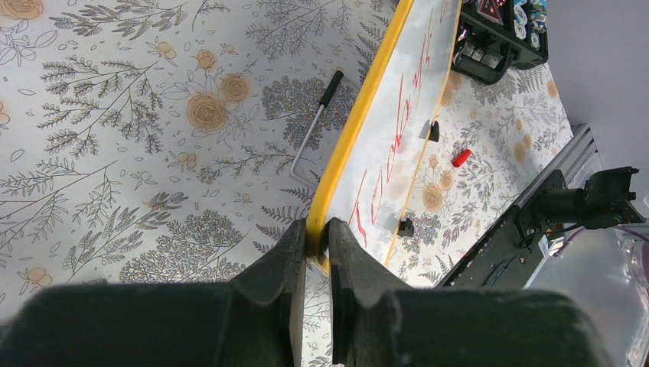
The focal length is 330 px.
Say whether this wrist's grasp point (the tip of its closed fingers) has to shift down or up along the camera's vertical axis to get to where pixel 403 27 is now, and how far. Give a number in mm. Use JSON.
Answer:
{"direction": "up", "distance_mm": 101}

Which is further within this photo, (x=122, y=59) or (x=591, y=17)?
(x=591, y=17)

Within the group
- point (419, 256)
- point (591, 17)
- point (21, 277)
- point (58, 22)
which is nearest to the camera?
point (21, 277)

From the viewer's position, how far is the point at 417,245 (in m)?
0.455

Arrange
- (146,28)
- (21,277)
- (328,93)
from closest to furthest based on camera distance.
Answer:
1. (21,277)
2. (146,28)
3. (328,93)

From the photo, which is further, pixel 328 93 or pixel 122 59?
pixel 328 93

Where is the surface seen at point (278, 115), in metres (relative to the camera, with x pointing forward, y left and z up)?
(0.367, 0.053, 0.079)

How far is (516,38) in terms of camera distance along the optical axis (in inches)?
21.40

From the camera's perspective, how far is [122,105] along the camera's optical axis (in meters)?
0.289

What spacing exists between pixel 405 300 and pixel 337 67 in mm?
417

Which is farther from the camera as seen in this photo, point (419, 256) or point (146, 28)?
point (419, 256)

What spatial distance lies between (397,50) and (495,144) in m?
0.484

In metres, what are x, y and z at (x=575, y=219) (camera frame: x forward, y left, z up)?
(0.570, -0.437, -0.058)

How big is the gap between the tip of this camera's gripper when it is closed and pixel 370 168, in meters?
0.058

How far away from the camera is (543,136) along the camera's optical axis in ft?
2.202

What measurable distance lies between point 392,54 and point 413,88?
9.3cm

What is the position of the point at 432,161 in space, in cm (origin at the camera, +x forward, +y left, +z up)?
(48.8, -15.7, 3.8)

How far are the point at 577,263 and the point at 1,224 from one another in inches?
35.12

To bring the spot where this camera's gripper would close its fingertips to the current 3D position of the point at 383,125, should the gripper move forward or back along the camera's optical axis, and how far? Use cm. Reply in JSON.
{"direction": "forward", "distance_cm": 4.4}

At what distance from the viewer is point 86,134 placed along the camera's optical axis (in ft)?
0.899

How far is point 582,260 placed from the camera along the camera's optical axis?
0.691 metres

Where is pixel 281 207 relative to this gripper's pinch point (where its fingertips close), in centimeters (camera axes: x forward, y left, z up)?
(20.8, 4.6, -0.4)

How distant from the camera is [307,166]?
0.379m

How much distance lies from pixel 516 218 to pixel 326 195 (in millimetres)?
558

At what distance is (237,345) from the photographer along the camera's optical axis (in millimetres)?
43

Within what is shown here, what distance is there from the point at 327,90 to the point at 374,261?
1.104 ft

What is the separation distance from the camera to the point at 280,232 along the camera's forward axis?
1.161 ft
